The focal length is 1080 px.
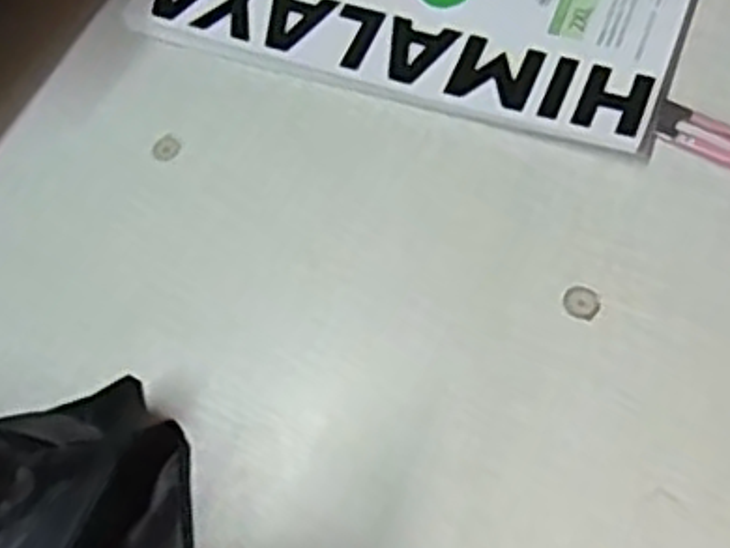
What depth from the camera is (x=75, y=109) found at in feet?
1.884

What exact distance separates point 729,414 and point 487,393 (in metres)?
0.103

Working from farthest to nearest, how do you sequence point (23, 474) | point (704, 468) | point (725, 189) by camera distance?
point (725, 189)
point (704, 468)
point (23, 474)

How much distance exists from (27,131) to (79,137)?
30mm

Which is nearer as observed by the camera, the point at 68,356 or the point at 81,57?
the point at 68,356

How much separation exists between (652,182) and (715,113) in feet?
0.183

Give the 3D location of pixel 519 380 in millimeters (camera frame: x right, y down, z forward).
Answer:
(68, 46, 473)

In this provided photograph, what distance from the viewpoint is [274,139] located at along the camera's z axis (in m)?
0.542

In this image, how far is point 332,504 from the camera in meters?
0.457

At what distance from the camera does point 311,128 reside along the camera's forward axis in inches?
21.37

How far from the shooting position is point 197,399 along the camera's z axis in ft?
1.600

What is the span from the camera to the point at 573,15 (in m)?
0.550

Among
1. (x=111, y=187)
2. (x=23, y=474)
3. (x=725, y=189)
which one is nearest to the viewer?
(x=23, y=474)

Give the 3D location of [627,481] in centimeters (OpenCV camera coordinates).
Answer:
(10.8, 8.5, 44.6)

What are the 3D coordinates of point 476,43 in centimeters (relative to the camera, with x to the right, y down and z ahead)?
(5.8, -12.0, 54.9)

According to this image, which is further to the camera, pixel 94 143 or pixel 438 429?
pixel 94 143

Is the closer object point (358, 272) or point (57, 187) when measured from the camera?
point (358, 272)

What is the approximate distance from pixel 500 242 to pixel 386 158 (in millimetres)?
73

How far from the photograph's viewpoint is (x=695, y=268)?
0.485 metres

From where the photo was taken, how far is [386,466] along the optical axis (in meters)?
0.461

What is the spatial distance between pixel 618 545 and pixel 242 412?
6.62 inches

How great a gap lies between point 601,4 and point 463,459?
9.83 inches

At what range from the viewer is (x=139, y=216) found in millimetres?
539
